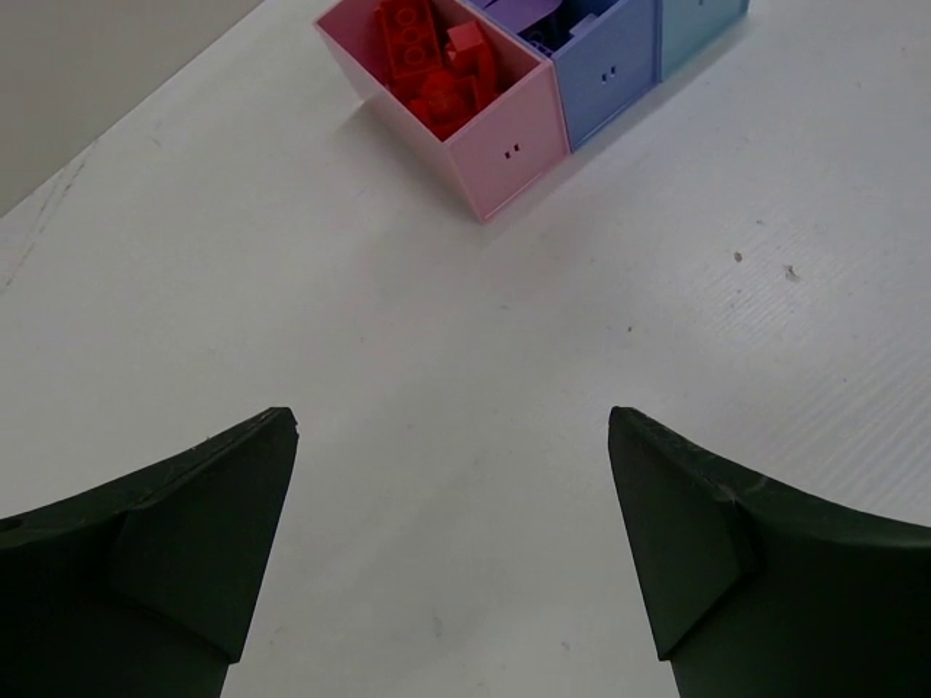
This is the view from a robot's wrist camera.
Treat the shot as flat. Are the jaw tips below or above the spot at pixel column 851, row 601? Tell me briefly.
In the shot, the jaw tips are above the spot at pixel column 851, row 601.

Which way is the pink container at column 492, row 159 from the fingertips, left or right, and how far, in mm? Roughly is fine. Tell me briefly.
20 mm to the right.

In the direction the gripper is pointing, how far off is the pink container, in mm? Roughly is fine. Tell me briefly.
Roughly 214 mm ahead of the tips.

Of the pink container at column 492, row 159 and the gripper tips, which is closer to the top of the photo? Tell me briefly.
The pink container at column 492, row 159 is nearer the top of the photo than the gripper tips.

